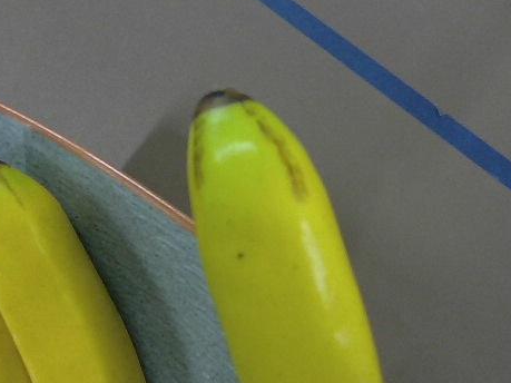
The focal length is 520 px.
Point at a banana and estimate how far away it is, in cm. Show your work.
Pixel: (272, 249)
Opposite edges: (212, 294), (346, 256)
Size in pixels = sqrt((346 - 212)**2 + (294 - 256)**2) = 139 px
True size ~ 3.8 cm
Depth = focal length * true size / size in pixels = 520 * 3.8 / 139 = 14.2 cm
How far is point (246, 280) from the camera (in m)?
0.13
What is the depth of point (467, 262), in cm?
23.6
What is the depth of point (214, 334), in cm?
20.8
